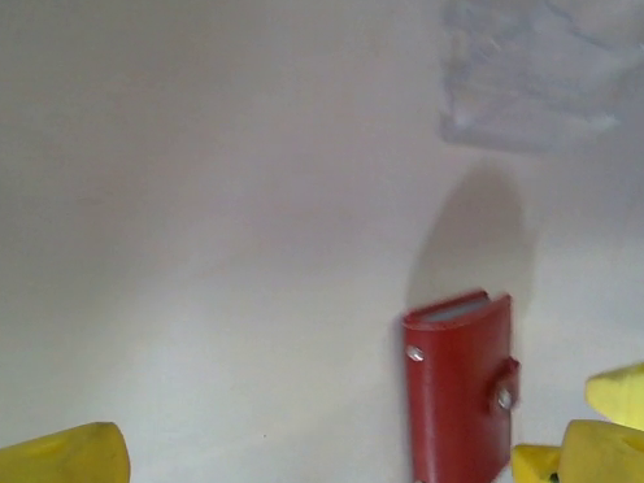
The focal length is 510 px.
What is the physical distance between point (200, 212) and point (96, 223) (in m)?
0.037

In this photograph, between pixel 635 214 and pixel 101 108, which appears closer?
pixel 101 108

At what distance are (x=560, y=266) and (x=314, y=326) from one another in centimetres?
19.9

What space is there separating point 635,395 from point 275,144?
0.670 feet

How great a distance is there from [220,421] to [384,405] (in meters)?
0.089

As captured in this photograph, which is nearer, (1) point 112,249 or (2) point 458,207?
(1) point 112,249

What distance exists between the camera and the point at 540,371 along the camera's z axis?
333 millimetres

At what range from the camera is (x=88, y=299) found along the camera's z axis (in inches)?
6.81

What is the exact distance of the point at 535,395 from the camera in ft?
1.084

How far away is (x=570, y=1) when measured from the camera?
1.075 ft

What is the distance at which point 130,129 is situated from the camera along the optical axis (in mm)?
177

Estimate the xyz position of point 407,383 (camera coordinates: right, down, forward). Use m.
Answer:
(0.043, 0.072, 0.257)

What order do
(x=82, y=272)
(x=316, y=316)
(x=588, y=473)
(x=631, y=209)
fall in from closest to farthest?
(x=588, y=473) < (x=82, y=272) < (x=316, y=316) < (x=631, y=209)

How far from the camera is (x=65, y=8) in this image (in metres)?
0.164

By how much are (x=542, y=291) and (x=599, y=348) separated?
0.314ft

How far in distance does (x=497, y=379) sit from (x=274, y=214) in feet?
0.510

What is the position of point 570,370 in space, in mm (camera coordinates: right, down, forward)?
(177, 92, 354)

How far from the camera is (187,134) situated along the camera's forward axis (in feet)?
0.620

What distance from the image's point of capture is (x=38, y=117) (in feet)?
0.530

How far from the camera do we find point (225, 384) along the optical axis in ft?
0.667

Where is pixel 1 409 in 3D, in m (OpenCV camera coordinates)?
(-0.101, 0.053, 0.160)

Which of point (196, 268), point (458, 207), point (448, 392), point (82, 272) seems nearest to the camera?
point (82, 272)

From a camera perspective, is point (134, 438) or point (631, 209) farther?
point (631, 209)
